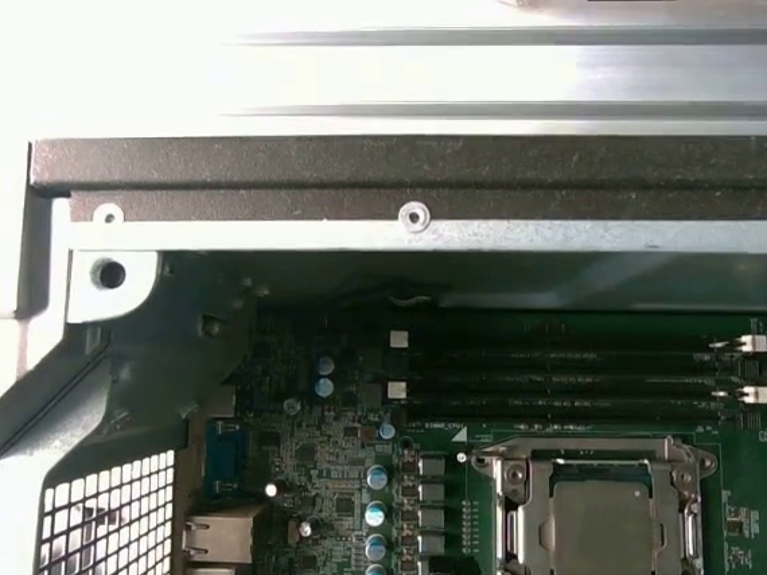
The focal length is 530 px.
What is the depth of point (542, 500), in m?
0.21
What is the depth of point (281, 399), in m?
0.23
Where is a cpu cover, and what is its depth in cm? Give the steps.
Position in the image: (524, 529)
Edge pixels: (495, 531), (701, 531)
Size in pixels = 701 - 495 = 206 px
Real size ≈ 8.4 cm
Depth = focal length * real size / size in pixels = 530 * 8.4 / 206 = 21.6 cm
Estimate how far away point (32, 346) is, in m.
0.09
